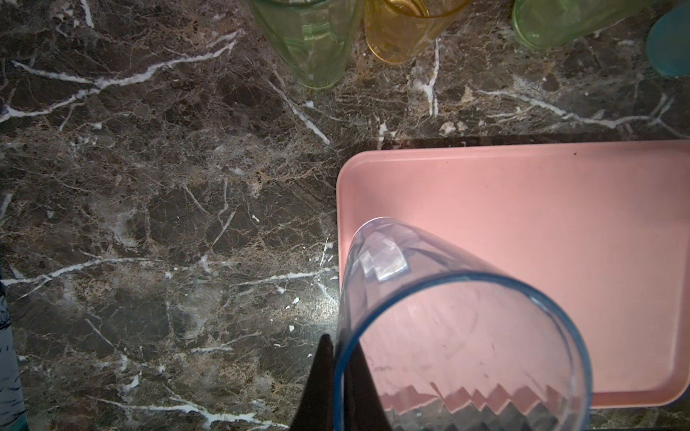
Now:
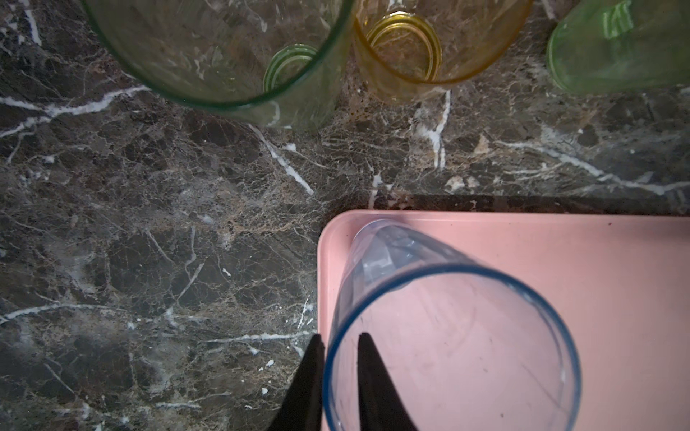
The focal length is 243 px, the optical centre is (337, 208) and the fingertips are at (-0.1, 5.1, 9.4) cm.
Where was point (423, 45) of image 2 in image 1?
[411, 8]
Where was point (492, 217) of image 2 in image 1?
[479, 151]
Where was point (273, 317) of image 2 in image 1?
[298, 257]
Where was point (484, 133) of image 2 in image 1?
[468, 84]
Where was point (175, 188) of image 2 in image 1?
[209, 145]
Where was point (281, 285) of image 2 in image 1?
[304, 226]
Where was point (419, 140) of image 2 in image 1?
[416, 93]
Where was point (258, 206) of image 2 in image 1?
[282, 157]
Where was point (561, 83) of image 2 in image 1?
[525, 40]
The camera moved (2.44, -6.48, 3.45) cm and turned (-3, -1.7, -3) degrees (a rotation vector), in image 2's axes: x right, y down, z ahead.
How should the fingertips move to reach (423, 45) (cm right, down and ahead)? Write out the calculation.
Same point in image 1: (411, 8)
Lens distortion: small, but non-square pixels can throw off triangulation
Depth ≈ 19.4 cm
Right of the camera ≈ 6.9 cm
Down from the camera ≈ -12.2 cm
Offset = (right, down, depth) − fingertips = (6.9, -12.2, 19.4) − (-0.1, 5.1, 9.4) = (7.0, -17.3, 10.0) cm
Between the fingers? no
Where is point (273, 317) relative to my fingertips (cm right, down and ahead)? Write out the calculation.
Same point in image 1: (298, 257)
Lens distortion: small
Without the rotation = (298, 257) rotated by (3, 1.7, 3) degrees = (304, 242)
Shift in y = 242 − 317 = -75 px
Pixels from centre = 242 − 208 = 34 px
Depth = (focal length × move down − pixels from centre × move ahead) / shift = (243 × (-6.48) − 34 × 3.45) / (-75) = (-1574.64 − 117.3) / (-75) = -1691.94 / (-75) = 22.6 cm
Right of the camera ≈ -5.9 cm
Down from the camera ≈ 9.5 cm
Offset = (right, down, depth) − fingertips = (-5.9, 9.5, 22.6) − (-0.1, 5.1, 9.4) = (-5.8, 4.4, 13.2) cm
Between the fingers? no
